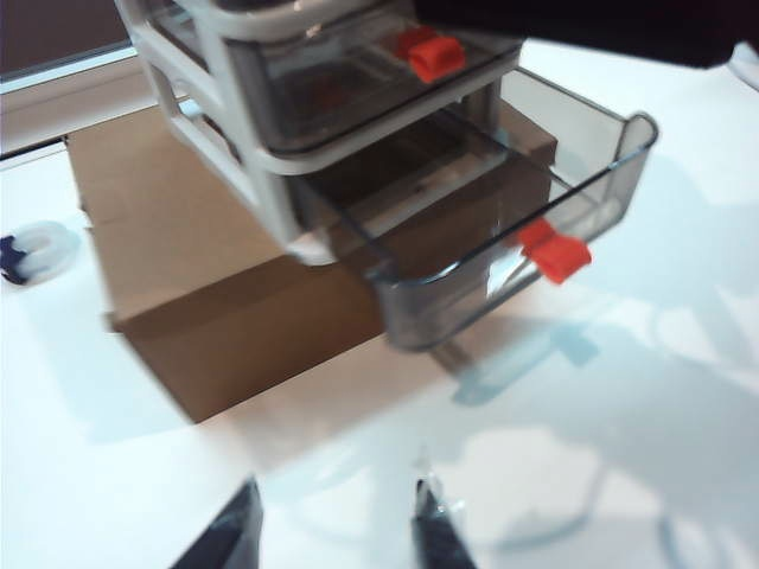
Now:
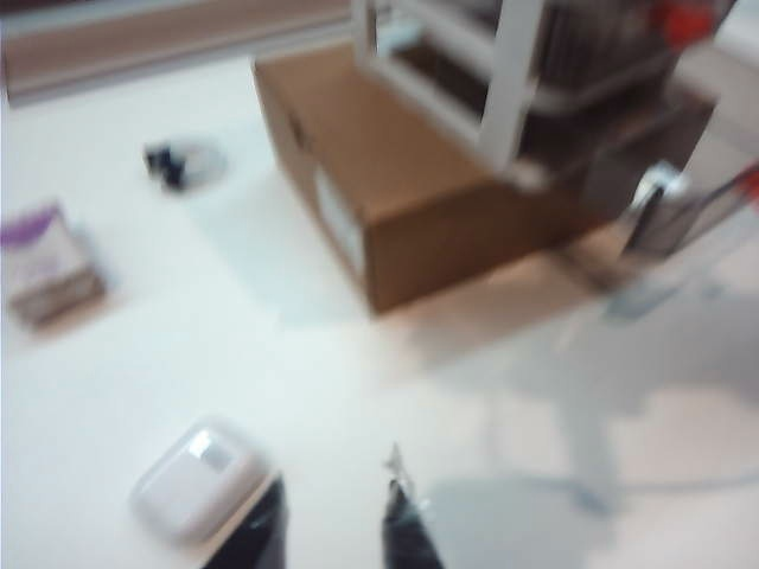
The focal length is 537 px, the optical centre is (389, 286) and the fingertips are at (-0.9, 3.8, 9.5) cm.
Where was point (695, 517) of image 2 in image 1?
out of view
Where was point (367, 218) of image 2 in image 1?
[119, 324]
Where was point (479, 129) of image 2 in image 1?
[256, 196]
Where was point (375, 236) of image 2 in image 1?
[138, 341]
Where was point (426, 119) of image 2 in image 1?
[226, 184]
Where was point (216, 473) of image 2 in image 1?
out of view
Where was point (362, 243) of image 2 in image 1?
[133, 349]
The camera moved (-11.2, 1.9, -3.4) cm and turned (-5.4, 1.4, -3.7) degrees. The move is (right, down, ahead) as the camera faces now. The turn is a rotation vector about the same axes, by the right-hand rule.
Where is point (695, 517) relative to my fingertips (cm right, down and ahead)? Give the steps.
Same point in image 1: out of view, so can't triangulate
Depth by eye ≈ 26.1 cm
Right of the camera = (x - centre x) * depth / focal length = (695 - 389) * 26.1 / 537 = 14.9 cm
Down from the camera = (y - centre y) * depth / focal length = (517 - 286) * 26.1 / 537 = 11.2 cm
From the fingertips = (right, down, depth) - fingertips = (14.9, 11.2, 26.1) - (-0.9, 3.8, 9.5) = (15.8, 7.4, 16.6) cm
If I closed now, would that point be between the fingertips? no
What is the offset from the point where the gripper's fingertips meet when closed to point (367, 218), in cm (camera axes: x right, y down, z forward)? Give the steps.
Same point in image 1: (119, 324)
Lens distortion: small
Without the rotation = (119, 324) rotated by (5.4, -1.4, 3.7) degrees = (102, 255)
Shift in x = 102 - 367 = -265 px
Pixels from centre = 102 - 389 = -287 px
Depth = (focal length * move right - pixels from centre * move ahead) / shift = (537 * (-11.2) - (-287) * (-3.4)) / (-265) = (-6014.4 - 975.8) / (-265) = -6990.2 / (-265) = 26.4 cm
Right of the camera = (x - centre x) * depth / focal length = (367 - 389) * 26.4 / 537 = -1.1 cm
Down from the camera = (y - centre y) * depth / focal length = (218 - 286) * 26.4 / 537 = -3.3 cm
From the fingertips = (right, down, depth) - fingertips = (-1.1, -3.3, 26.4) - (-0.9, 3.8, 9.5) = (-0.2, -7.1, 16.9) cm
If I closed now, would that point be between the fingertips? no
